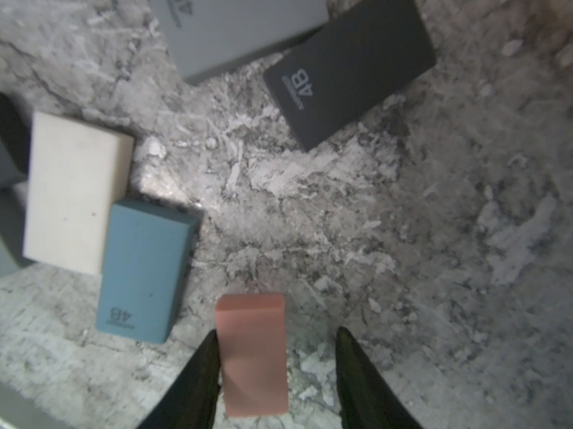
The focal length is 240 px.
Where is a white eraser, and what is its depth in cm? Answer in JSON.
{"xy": [78, 154], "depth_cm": 7.4}
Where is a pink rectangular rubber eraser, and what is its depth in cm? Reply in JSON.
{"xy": [249, 316], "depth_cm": 8.5}
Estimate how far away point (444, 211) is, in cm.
8.9
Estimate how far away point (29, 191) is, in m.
0.076
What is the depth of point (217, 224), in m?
0.088
